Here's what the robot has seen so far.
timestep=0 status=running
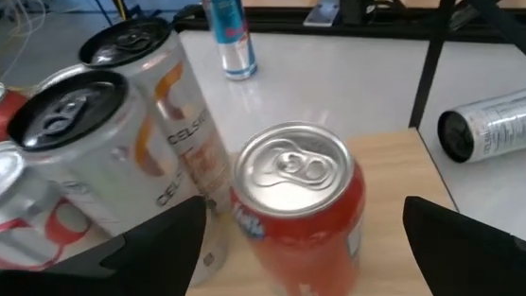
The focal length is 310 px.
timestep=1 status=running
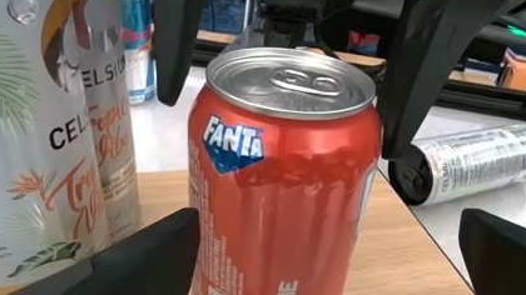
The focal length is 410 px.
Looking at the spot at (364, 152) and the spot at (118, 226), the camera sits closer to the spot at (364, 152).
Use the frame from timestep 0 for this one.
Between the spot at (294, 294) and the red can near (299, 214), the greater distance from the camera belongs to the spot at (294, 294).
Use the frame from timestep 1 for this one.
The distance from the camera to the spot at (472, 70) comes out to 67.5 cm.
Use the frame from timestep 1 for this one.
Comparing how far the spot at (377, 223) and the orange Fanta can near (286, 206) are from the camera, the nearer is the orange Fanta can near (286, 206).
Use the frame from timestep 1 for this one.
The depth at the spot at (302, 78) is 12.5 cm.
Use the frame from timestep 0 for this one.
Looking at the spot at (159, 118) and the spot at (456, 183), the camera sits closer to the spot at (159, 118).
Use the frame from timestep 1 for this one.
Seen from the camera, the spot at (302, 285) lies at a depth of 13.1 cm.
